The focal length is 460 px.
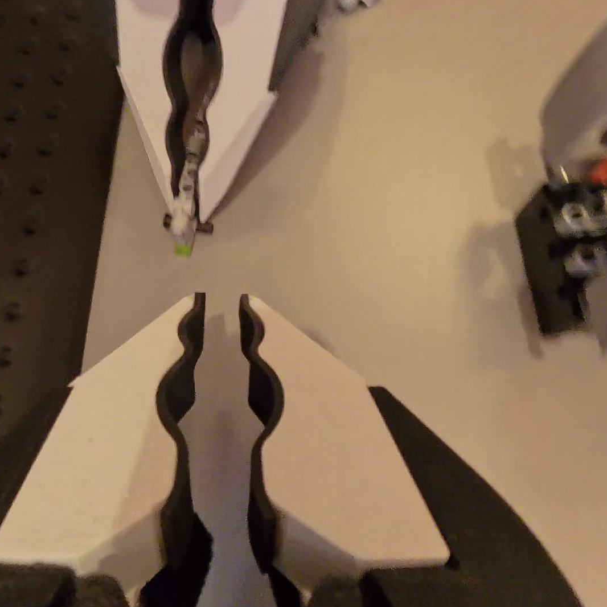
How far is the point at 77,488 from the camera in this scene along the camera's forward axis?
6.4cm

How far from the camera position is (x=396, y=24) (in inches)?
10.24

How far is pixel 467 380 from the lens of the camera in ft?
0.644

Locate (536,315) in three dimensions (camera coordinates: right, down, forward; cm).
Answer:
(9.0, 0.7, 20.5)

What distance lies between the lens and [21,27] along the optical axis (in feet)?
0.804

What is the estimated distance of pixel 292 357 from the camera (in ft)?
0.338

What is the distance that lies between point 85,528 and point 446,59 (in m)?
0.261

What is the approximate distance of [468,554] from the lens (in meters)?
0.066

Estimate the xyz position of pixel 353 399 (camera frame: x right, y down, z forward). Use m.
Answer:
(0.009, 0.020, 0.093)

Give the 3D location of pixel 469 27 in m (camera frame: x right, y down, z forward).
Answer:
(0.076, -0.132, 0.257)

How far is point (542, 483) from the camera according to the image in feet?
0.599

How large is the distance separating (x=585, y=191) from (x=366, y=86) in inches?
4.46

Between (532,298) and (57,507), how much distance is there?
19.6 centimetres

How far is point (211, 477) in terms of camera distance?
0.182 meters

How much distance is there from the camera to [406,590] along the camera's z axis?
6.0cm
